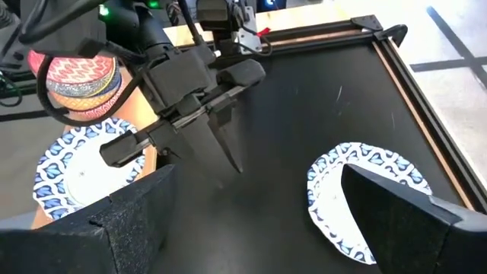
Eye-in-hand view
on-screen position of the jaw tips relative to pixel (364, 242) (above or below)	above
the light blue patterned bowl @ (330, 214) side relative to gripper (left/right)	right
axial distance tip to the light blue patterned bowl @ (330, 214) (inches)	9.2
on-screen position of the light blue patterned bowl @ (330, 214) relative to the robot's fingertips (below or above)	below
